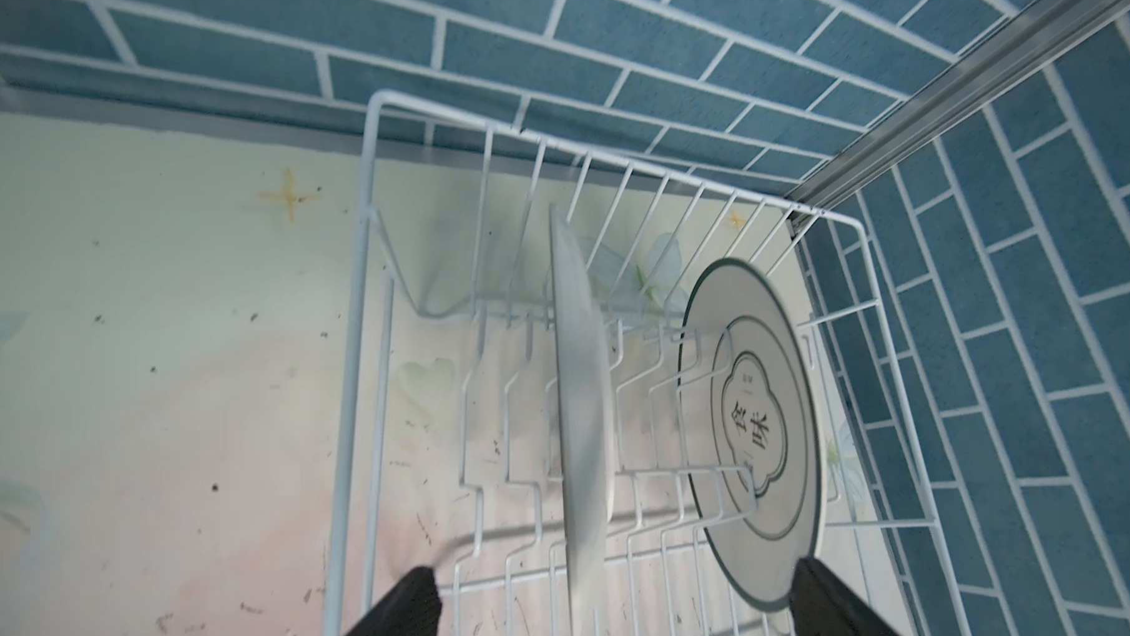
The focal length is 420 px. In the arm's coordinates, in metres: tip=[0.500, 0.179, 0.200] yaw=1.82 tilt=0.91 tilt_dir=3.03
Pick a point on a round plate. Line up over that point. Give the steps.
Round plate: at (746, 410)
Spot straight below the gripper: (476, 542)
Offset right in the image: about 0.136 m
Offset up in the image: about 0.068 m
Image right, in the arm's axes = (cos(yaw), sin(yaw)) = (cos(1.82), sin(1.82)) = (-0.247, 0.969)
Image up, in the arm's axes = (-sin(yaw), cos(yaw)) = (-0.969, -0.247)
Move = offset right * image right + offset up * image up = 0.136 * (-0.247, 0.969) + 0.068 * (-0.969, -0.247) = (-0.099, 0.115) m
Goal = tip + move = (0.500, 0.179) + (-0.099, 0.115) = (0.401, 0.294) m
Length of the move = sqrt((-0.099)^2 + 0.115^2) = 0.152 m
Lined up already (within 0.02 m)? 0.152 >= 0.02, so no
